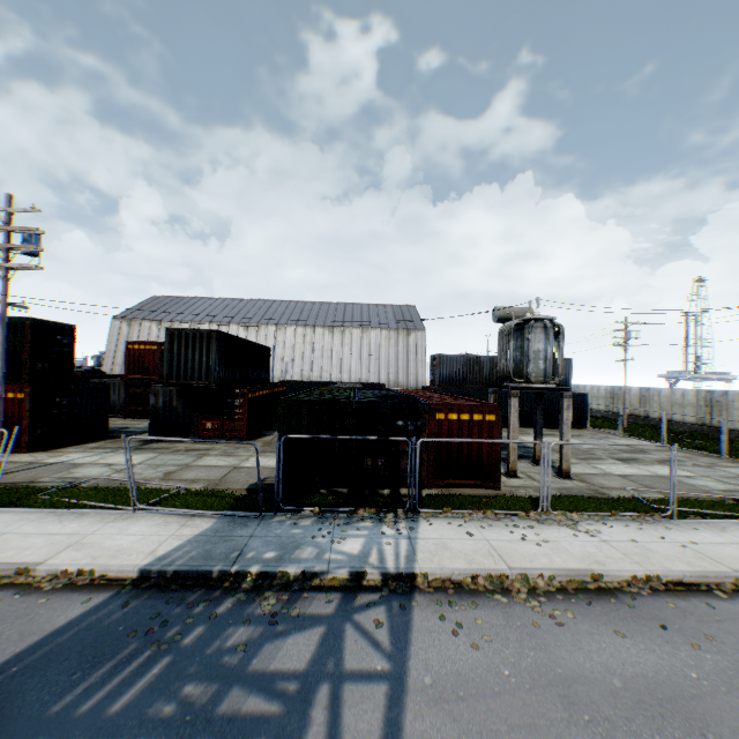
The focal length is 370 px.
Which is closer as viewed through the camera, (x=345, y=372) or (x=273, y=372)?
(x=273, y=372)

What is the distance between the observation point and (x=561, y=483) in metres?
14.2

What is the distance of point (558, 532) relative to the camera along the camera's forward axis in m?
9.51

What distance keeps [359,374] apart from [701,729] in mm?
51498

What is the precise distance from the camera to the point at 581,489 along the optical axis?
1348 centimetres

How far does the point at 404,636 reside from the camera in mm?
5820

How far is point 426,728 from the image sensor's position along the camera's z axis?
4.32 metres

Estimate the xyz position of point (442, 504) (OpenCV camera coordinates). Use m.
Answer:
(2.29, 4.20, 11.52)

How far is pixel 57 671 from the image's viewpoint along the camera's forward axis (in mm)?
4953

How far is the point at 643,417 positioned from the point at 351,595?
3925cm

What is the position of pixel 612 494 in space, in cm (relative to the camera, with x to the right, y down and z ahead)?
(848, 437, 1290)

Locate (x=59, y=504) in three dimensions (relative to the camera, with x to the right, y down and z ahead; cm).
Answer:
(-884, 384, 1054)

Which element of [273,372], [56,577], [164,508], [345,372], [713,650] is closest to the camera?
[713,650]

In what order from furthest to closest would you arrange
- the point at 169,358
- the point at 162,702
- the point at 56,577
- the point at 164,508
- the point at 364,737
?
the point at 169,358 → the point at 164,508 → the point at 56,577 → the point at 162,702 → the point at 364,737

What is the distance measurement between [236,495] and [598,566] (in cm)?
981

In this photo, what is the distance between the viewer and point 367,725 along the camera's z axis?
432cm

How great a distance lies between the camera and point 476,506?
38.0 feet

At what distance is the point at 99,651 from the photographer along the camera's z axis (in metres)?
5.32

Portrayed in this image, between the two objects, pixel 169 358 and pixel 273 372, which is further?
pixel 273 372

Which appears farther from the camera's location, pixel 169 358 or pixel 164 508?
pixel 169 358

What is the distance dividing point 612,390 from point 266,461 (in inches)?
1537

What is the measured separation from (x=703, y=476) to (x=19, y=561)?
23040 millimetres

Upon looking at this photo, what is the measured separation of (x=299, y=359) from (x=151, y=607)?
165ft
